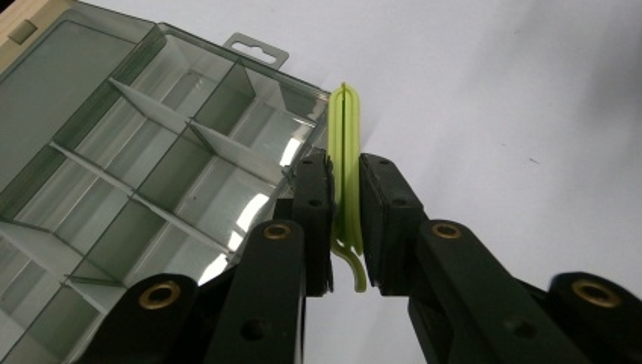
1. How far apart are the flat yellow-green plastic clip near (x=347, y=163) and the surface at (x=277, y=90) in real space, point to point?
Around 122mm.
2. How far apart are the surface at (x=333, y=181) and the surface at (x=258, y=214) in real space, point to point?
Around 113mm.
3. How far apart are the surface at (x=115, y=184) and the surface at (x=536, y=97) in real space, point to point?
Around 258mm.
